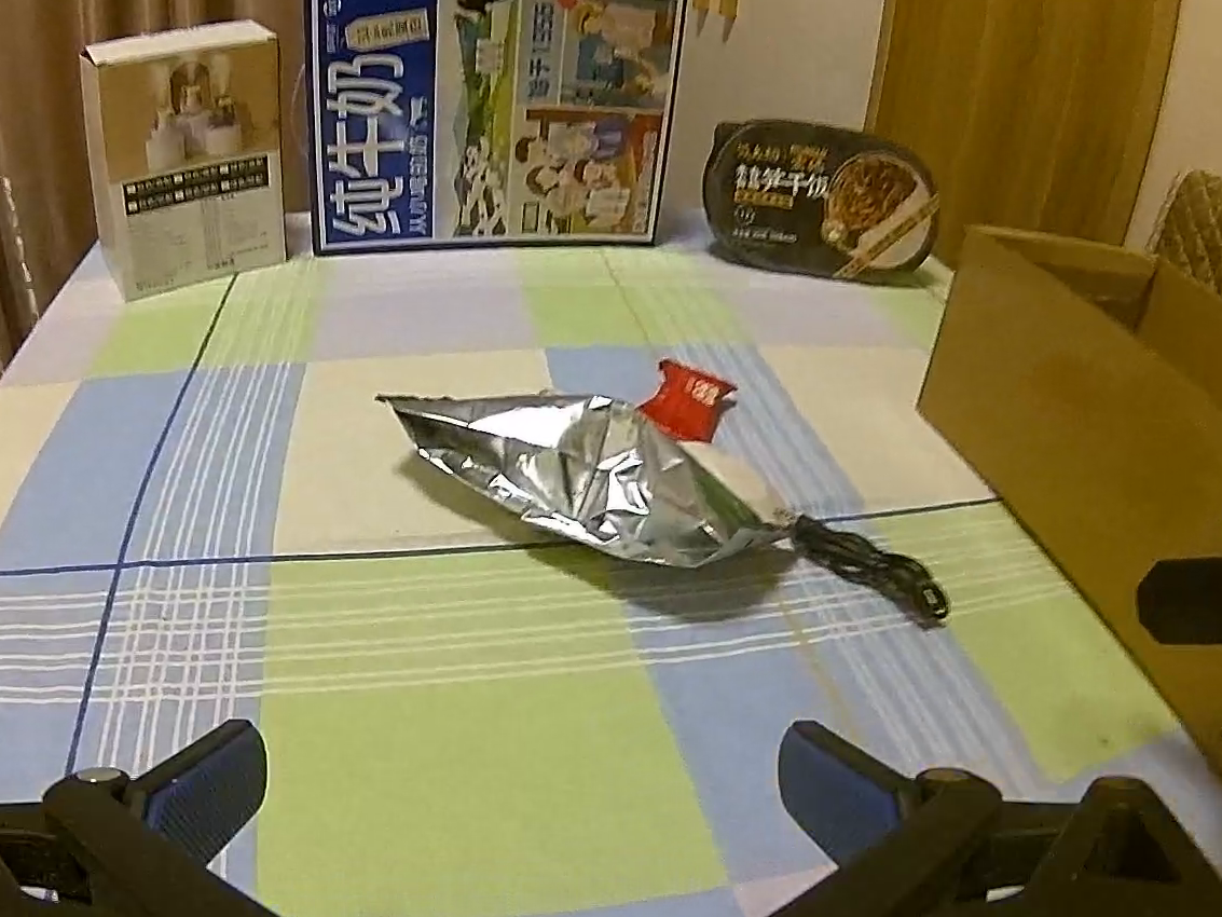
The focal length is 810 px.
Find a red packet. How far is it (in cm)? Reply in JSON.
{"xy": [686, 398], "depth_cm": 41.3}
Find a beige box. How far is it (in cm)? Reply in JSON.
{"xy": [184, 161], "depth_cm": 47.7}
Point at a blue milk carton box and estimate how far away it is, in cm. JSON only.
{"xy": [497, 118], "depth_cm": 53.5}
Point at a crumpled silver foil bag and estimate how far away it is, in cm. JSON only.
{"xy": [594, 474], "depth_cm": 33.3}
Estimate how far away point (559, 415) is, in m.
0.347
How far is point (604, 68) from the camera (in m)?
0.521
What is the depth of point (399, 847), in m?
0.237
